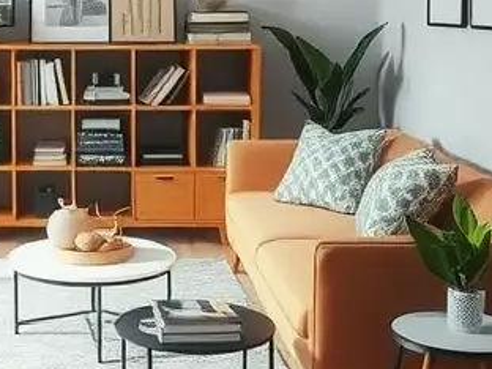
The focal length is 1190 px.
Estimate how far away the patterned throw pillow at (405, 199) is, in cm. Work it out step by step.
Edge pixels: (435, 151), (363, 237)
Physical size ≈ 35.6 cm
Size in pixels = √((435 − 363)² + (237 − 151)²) = 112 px
Distance from the camera = focal length × physical size ÷ size in pixels = 1190 × 35.6 ÷ 112 = 378.2 cm
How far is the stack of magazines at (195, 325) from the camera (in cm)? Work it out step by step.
Edge pixels: (152, 324), (242, 324)
Physical size ≈ 23.1 cm
Size in pixels = 242 − 152 = 90 px
Distance from the camera = focal length × physical size ÷ size in pixels = 1190 × 23.1 ÷ 90 = 305.4 cm
